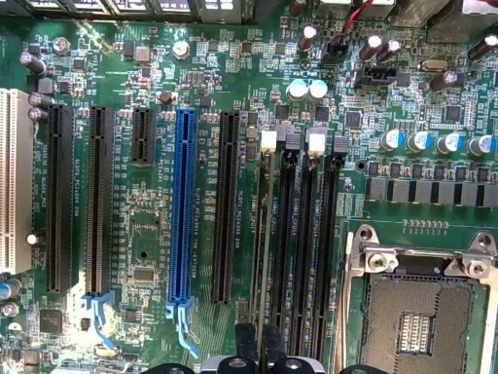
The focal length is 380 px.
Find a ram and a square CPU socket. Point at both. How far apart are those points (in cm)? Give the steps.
Ram: at (266, 243), depth ≈ 17.3 cm
Square CPU socket: at (422, 325), depth ≈ 18.5 cm
Gap across the image ≈ 8.8 cm
Depth gap = 18.5 - 17.3 = 1.2 cm
Straight-line distance = sqrt(gap across the image^2 + depth gap^2) = sqrt(8.8^2 + 1.2^2) = 8.9 cm
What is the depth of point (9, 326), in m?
0.20
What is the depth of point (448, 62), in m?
0.17
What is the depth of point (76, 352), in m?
0.20
